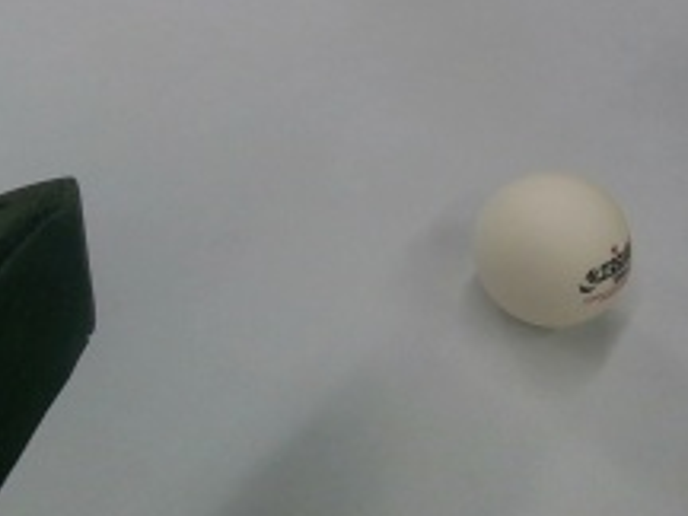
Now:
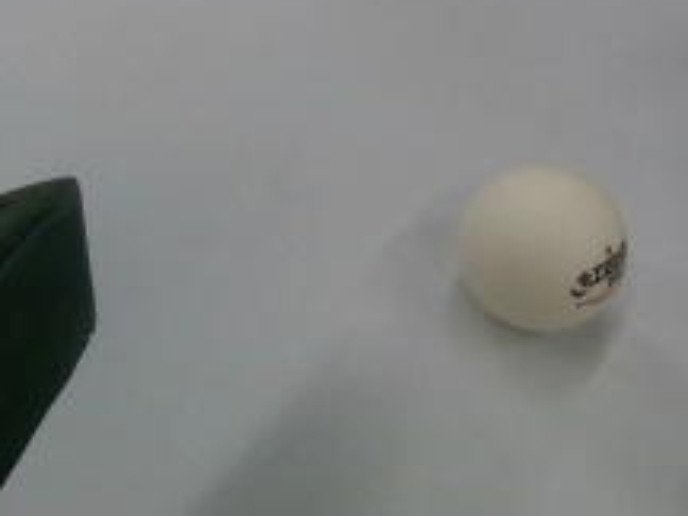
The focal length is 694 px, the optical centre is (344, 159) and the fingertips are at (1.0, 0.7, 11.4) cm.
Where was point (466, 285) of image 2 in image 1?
[481, 284]
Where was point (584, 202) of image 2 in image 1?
[592, 206]
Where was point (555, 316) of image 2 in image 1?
[565, 313]
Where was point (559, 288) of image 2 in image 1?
[567, 285]
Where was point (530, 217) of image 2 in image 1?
[541, 219]
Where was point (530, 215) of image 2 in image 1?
[541, 217]
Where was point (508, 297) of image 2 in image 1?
[520, 295]
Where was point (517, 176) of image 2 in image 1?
[528, 184]
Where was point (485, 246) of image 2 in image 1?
[497, 248]
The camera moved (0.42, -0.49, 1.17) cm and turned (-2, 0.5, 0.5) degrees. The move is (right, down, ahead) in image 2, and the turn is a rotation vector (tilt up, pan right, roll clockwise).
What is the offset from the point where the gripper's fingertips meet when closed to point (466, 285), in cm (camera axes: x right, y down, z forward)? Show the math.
Match in image 1: (481, 284)
Lens distortion: small
Corrected for the turn = (481, 284) rotated by (2, -0.5, -0.5) degrees = (475, 258)
Parallax in y = 258 - 285 = -27 px
Pixels from centre = 258 - 159 = 99 px
Depth = (focal length · move down - pixels from centre · move ahead) / parallax = (694 · (-0.49) - 99 · 1.17) / (-27) = (-340.06 - 115.83) / (-27) = -455.89 / (-27) = 16.9 cm
Right of the camera = (x - centre x) · depth / focal length = (466 - 344) · 16.9 / 694 = 3.0 cm
Down from the camera = (y - centre y) · depth / focal length = (285 - 159) · 16.9 / 694 = 3.1 cm
Offset = (right, down, depth) - fingertips = (3.0, 3.1, 16.9) - (1.0, 0.7, 11.4) = (2.0, 2.4, 5.5) cm
Between the fingers? no
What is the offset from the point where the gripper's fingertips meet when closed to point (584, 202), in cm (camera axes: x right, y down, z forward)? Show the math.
Match in image 1: (592, 206)
Lens distortion: small
Corrected for the turn = (592, 206) rotated by (2, -0.5, -0.5) degrees = (585, 179)
Parallax in y = 179 - 202 = -23 px
Pixels from centre = 179 - 159 = 20 px
Depth = (focal length · move down - pixels from centre · move ahead) / parallax = (694 · (-0.49) - 20 · 1.17) / (-23) = (-340.06 - 23.4) / (-23) = -363.46 / (-23) = 15.8 cm
Right of the camera = (x - centre x) · depth / focal length = (584 - 344) · 15.8 / 694 = 5.5 cm
Down from the camera = (y - centre y) · depth / focal length = (202 - 159) · 15.8 / 694 = 1.0 cm
Offset = (right, down, depth) - fingertips = (5.5, 1.0, 15.8) - (1.0, 0.7, 11.4) = (4.5, 0.3, 4.4) cm
Between the fingers? no
